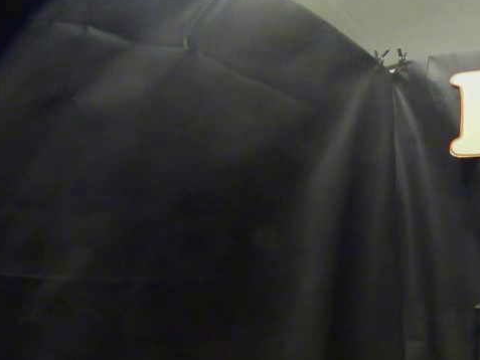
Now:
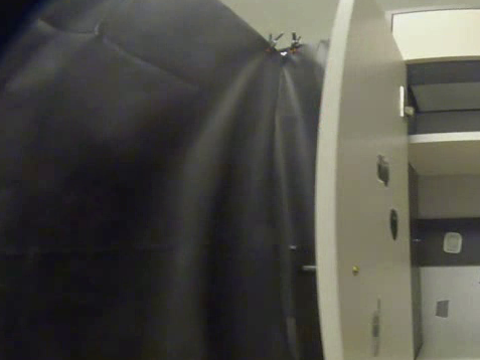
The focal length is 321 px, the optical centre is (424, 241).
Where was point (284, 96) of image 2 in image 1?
[400, 115]
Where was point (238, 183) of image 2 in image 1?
[361, 205]
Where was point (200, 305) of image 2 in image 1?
[320, 328]
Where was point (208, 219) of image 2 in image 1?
[332, 242]
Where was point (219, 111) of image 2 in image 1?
[337, 131]
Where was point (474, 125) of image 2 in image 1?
out of view
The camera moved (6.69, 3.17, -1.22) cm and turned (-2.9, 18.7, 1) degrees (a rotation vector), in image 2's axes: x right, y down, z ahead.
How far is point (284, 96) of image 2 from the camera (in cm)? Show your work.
Same point in image 1: (400, 115)
Lens distortion: too large to triangulate
Depth by eye ≈ 96.8 cm
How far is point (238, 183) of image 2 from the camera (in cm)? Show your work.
Same point in image 1: (361, 205)
Lens distortion: too large to triangulate
Depth by eye ≈ 76.0 cm
